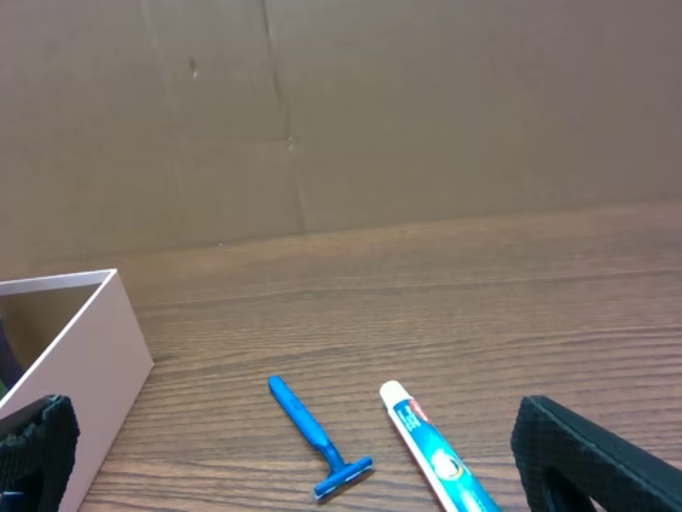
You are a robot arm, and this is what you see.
Operator: How much more forward travel do the fingers need to be level with the razor @ (314, 433)? Use metres.
Robot: 0.157 m
Operator: Find: distance between gripper tips and the container @ (81, 371). Use metres.
Robot: 0.270 m
Operator: To aim straight at the razor @ (314, 433), how far up or down in the end effector's frame should the gripper travel? Use metres.
Robot: Down by 0.163 m
Operator: The gripper must shift which way to line up with the razor @ (314, 433), left or right?
Robot: Right
